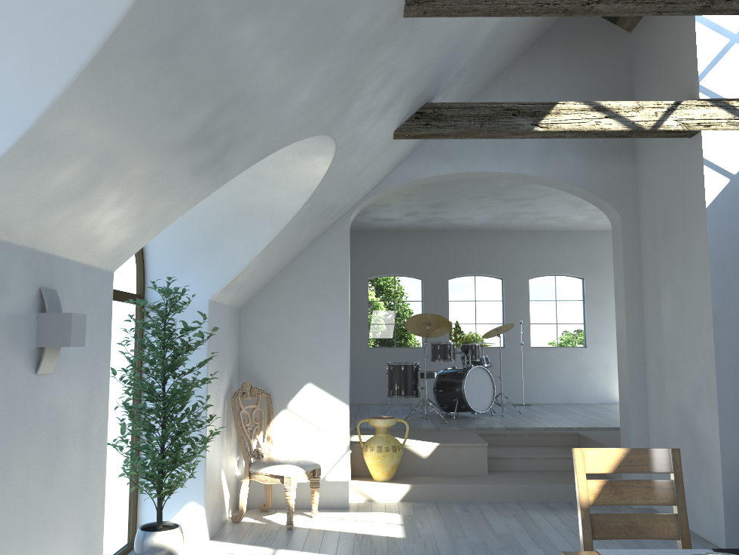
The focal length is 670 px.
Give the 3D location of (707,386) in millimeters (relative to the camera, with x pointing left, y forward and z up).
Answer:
(-2544, 5029, -819)

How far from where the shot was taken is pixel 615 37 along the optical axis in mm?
6506

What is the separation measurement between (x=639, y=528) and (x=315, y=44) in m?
2.50

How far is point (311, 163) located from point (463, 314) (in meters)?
7.37

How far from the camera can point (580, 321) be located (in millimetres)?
11466

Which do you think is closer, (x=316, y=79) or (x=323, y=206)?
(x=316, y=79)

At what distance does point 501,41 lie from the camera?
5.37 meters

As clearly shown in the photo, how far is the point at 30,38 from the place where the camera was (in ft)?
6.02

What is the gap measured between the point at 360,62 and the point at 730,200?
3248mm

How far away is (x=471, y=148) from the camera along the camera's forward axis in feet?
21.0

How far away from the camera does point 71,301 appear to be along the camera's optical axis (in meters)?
2.78

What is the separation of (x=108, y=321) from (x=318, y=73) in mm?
1531

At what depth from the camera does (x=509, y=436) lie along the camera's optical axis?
772 centimetres

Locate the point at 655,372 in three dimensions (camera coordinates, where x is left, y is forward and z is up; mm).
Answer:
(-2551, 5974, -845)

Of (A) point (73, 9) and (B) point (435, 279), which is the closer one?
(A) point (73, 9)

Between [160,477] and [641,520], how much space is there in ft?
9.21

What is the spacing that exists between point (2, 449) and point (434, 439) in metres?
5.37

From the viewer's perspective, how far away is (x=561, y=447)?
7.59 m

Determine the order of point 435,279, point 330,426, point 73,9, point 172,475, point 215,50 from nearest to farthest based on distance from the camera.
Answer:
point 73,9 < point 215,50 < point 172,475 < point 330,426 < point 435,279

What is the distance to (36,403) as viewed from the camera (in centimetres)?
249

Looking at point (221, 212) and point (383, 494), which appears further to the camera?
point (383, 494)

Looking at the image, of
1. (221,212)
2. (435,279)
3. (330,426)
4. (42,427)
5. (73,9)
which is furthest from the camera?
(435,279)

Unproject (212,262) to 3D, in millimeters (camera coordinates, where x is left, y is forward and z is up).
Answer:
(1194, 5088, 118)
